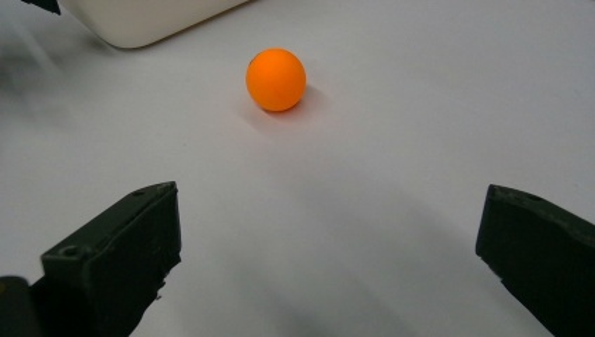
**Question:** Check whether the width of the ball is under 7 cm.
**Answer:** Yes.

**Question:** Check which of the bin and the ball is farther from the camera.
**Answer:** The bin.

